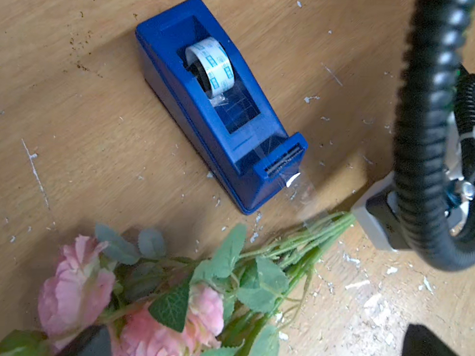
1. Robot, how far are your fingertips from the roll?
17.4 centimetres
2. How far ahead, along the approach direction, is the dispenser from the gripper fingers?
16.7 centimetres
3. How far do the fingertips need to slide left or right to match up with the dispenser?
Left 2.3 centimetres
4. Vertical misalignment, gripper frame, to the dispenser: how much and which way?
Up 1.2 centimetres
